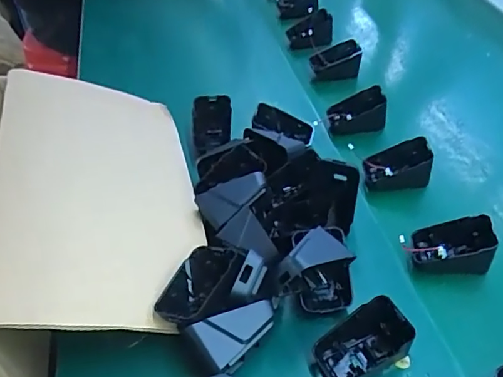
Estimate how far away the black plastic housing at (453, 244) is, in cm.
43.4
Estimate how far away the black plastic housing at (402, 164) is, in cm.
51.0
